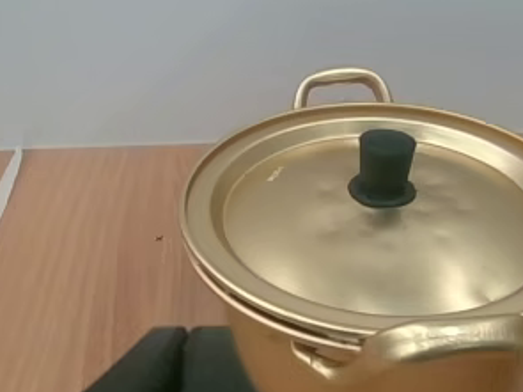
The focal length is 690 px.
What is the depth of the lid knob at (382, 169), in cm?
28.1
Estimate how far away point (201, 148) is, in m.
0.49
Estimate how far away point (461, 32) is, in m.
0.46
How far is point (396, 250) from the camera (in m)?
0.26
